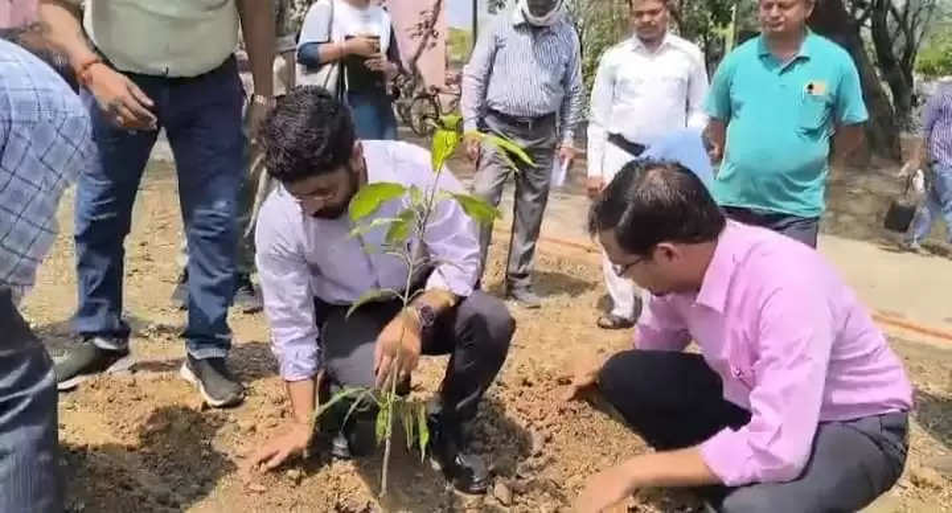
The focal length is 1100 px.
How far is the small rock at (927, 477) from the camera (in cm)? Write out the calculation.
Edges: (907, 474), (945, 481)
Physical size: about 11.4 cm
Apparent size = sqrt((945 - 907)^2 + (481 - 474)^2) = 39 px
Distance from the camera = focal length * physical size / apparent size = 1100 * 11.4 / 39 = 321.5 cm
